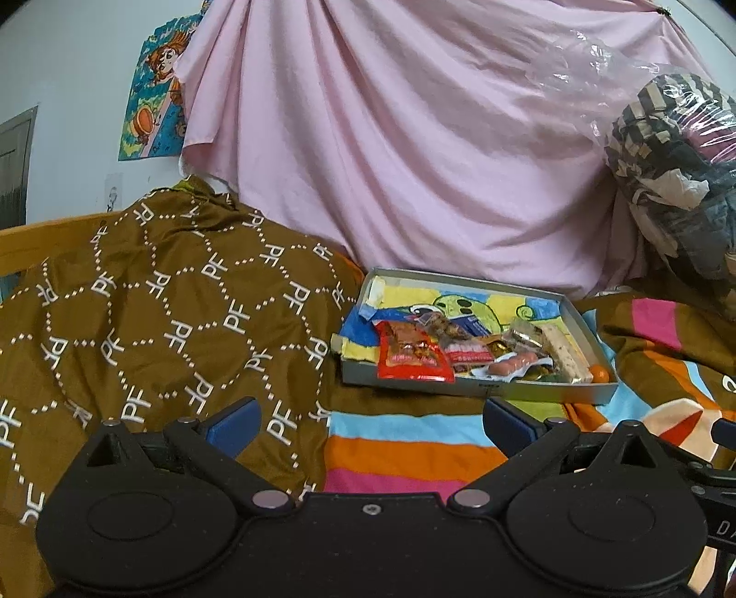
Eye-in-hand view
How far from the camera would you say the striped bedspread at (405, 441) is? Give it in inches.
about 12.5 inches

Say the depth of the glossy red packet at (414, 356). Give it in inches.
about 14.5 inches

Please estimate how far the glossy red packet at (414, 356) lies from the striped bedspread at (405, 441). Give it in inches.
about 3.7 inches

What's the distance to the spot at (608, 221) from the camera position? Give it in inches.
about 23.2 inches

Depth estimate for the spot at (658, 244), please. Give it in inches.
about 18.0 inches

How far does the camera sit from the spot at (249, 373)? Give it in inches.
about 11.9 inches

